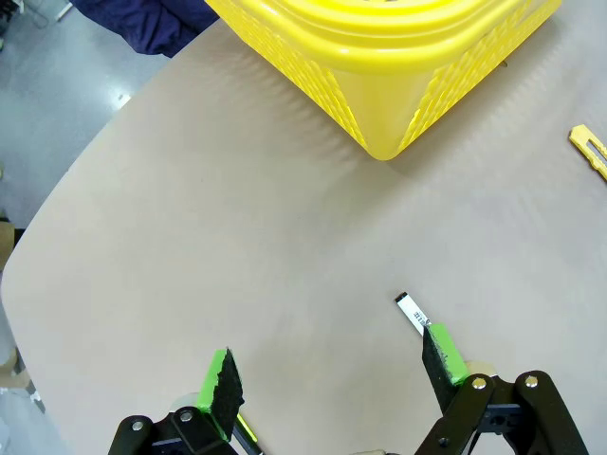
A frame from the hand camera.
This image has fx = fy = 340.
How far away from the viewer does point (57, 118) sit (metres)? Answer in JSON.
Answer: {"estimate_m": 1.581}
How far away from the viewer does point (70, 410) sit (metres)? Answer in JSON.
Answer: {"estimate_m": 0.277}
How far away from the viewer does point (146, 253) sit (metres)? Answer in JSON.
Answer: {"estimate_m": 0.278}
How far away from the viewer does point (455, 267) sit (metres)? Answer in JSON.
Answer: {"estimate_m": 0.226}
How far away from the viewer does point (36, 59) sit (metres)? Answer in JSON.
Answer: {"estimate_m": 1.789}
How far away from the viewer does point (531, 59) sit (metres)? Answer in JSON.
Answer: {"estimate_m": 0.232}
